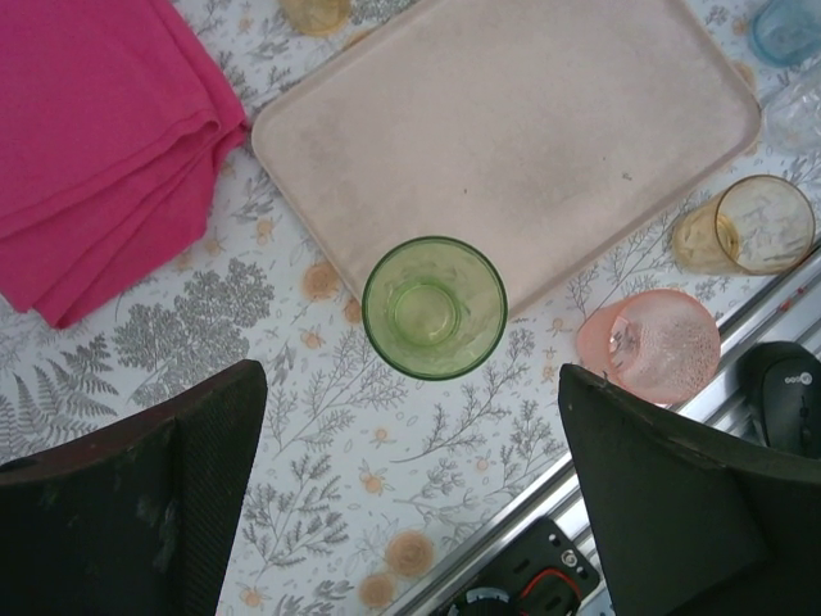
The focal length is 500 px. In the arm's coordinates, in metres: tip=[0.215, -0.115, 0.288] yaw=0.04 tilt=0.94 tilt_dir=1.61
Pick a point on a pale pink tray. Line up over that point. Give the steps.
Pale pink tray: pixel (526, 128)
Where the gripper would land: (412, 358)
Offset right in the picture: about 0.098 m
Offset up in the picture: about 0.195 m
Picture right, in the arm's axes = (cos(yaw), sin(yaw)) = (cos(0.04), sin(0.04)) = (0.999, 0.040)
Picture up, in the arm's axes = (-sin(yaw), cos(yaw)) = (-0.040, 0.999)
Move = offset right * picture right + offset up * picture up = 0.098 * (0.999, 0.040) + 0.195 * (-0.040, 0.999) = (0.090, 0.199) m
Target = tip + move = (0.215, -0.115) + (0.090, 0.199) = (0.305, 0.084) m
Length of the move = sqrt(0.090^2 + 0.199^2) = 0.218 m
Lined up already (within 0.02 m)? 0.218 >= 0.02, so no
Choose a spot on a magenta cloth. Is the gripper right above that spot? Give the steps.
Magenta cloth: pixel (121, 118)
Where the gripper would land: (412, 358)
Offset right in the picture: about -0.237 m
Offset up in the picture: about 0.190 m
Picture right, in the arm's axes = (cos(yaw), sin(yaw)) = (cos(0.04), sin(0.04)) = (0.999, 0.040)
Picture up, in the arm's axes = (-sin(yaw), cos(yaw)) = (-0.040, 0.999)
Move = offset right * picture right + offset up * picture up = -0.237 * (0.999, 0.040) + 0.190 * (-0.040, 0.999) = (-0.244, 0.180) m
Target = tip + move = (0.215, -0.115) + (-0.244, 0.180) = (-0.029, 0.065) m
Length of the move = sqrt((-0.244)^2 + 0.180^2) = 0.303 m
Lined up (within 0.02 m)? 0.303 >= 0.02, so no
